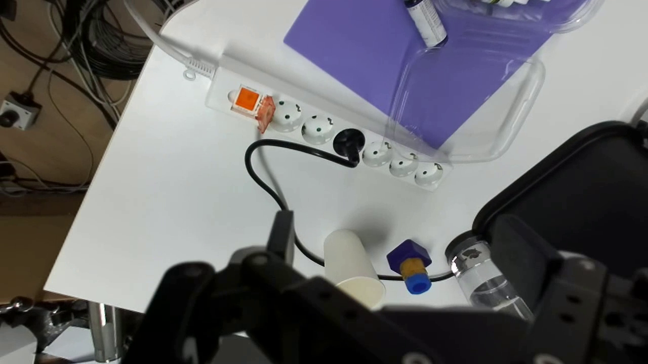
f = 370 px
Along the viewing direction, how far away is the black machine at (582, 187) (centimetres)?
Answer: 53.6
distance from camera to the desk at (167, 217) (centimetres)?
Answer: 52.4
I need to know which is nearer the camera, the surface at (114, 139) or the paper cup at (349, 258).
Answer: surface at (114, 139)
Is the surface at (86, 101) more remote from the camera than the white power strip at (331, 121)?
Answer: Yes
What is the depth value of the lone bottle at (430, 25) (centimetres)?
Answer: 39.0
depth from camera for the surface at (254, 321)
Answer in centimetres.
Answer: 11.6
